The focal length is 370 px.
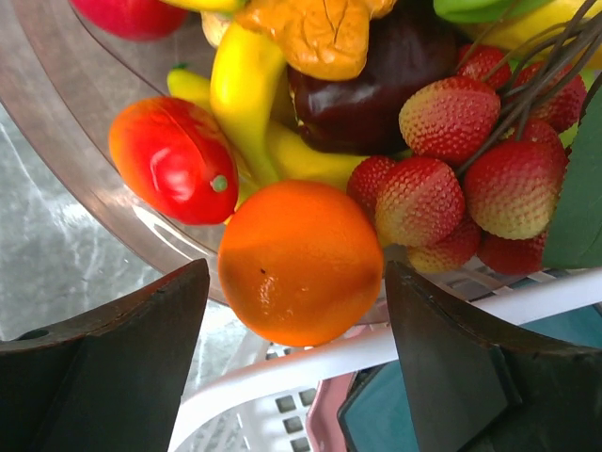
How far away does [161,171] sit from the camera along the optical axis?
14.9 centimetres

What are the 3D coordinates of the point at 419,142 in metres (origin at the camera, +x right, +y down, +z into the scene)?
(0.046, -0.034, 0.153)

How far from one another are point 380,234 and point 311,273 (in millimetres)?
41

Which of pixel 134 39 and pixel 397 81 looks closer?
pixel 397 81

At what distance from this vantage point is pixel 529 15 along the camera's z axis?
16.5 centimetres

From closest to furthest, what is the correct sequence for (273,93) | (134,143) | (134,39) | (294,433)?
(134,143) → (273,93) → (134,39) → (294,433)

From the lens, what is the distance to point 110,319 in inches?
3.41

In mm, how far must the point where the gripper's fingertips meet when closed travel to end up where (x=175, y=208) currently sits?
57

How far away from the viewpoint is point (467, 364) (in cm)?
7.3

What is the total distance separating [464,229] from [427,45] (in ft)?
0.28

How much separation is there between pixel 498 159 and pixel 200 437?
1.145ft

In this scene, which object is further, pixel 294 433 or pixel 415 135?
pixel 294 433

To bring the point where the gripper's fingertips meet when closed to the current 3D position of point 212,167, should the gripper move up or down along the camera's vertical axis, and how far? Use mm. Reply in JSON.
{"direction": "up", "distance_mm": 42}

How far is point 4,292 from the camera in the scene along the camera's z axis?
322 mm

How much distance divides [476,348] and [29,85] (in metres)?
0.24

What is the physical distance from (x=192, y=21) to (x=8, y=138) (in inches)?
7.07

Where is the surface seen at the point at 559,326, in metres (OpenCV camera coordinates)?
(0.155, 0.063, 0.226)

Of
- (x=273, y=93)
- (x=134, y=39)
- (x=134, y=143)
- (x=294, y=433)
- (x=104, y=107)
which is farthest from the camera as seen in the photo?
(x=294, y=433)

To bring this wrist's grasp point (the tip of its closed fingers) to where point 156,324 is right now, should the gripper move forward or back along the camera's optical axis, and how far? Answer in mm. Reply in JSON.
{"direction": "back", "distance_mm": 47}

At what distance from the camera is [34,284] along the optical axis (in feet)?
1.05

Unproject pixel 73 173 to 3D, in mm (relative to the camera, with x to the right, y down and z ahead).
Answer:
(-126, -27, 198)

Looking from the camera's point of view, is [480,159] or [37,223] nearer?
[480,159]

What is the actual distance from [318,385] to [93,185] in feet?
0.61

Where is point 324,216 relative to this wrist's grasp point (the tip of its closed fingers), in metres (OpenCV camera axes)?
(0.012, -0.022, 0.000)

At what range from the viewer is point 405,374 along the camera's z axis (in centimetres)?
12.0

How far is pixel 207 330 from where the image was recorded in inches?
12.81

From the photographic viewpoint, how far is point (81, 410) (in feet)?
0.23
